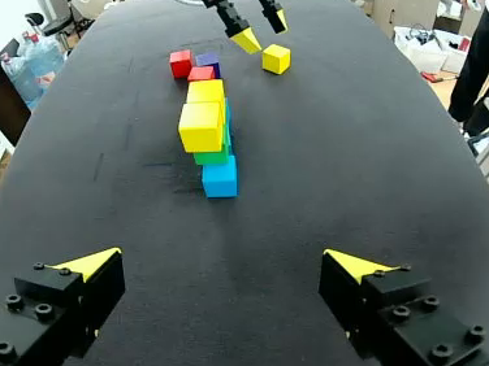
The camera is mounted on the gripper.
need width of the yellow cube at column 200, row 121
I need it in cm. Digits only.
3.4
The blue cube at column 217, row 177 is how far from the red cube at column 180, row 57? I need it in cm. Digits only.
22.1
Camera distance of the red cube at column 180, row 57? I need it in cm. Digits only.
38.6
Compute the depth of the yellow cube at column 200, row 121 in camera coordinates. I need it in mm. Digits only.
211
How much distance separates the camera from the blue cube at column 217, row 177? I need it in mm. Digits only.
249
